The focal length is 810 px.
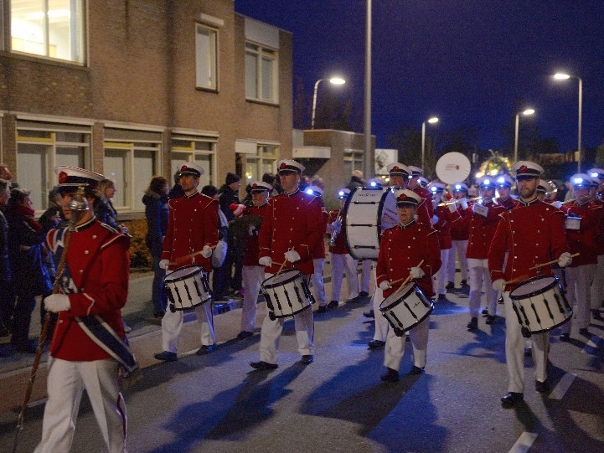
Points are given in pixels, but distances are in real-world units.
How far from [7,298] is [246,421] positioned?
4.79 m

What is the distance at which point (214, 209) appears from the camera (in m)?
9.69

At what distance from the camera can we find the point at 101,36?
19.7 meters

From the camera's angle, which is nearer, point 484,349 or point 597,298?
point 484,349

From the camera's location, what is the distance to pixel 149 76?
21.4 meters

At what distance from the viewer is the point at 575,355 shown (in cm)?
995

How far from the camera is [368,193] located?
10366mm

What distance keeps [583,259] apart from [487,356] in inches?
108

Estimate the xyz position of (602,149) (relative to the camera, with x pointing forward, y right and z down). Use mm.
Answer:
(60716, 22612, -5790)

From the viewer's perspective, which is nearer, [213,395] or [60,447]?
[60,447]

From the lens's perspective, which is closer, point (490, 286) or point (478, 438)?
point (478, 438)

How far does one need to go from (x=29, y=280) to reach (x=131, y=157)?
1153 centimetres

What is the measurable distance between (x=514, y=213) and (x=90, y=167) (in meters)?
13.9

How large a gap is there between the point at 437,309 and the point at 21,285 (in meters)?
6.79

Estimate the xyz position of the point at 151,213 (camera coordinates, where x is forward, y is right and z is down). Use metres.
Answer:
(12.29, -2.30, -0.19)

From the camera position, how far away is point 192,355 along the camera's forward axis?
979cm

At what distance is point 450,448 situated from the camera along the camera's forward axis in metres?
6.35

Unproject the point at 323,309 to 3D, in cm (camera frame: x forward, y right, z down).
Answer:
(1335, 36, 138)

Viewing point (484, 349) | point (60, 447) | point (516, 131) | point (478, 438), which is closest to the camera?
point (60, 447)

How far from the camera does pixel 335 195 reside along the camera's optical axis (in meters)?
37.0

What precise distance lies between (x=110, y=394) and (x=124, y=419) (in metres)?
0.25

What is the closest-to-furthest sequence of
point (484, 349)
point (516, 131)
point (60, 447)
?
point (60, 447) < point (484, 349) < point (516, 131)

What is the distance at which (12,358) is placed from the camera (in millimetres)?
9477
